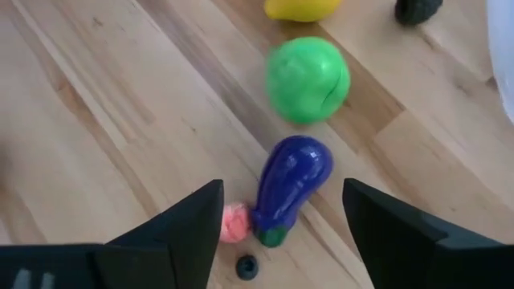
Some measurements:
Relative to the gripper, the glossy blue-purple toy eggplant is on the right.
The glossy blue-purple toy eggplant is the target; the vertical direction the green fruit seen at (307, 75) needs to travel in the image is down.
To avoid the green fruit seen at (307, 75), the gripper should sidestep left.
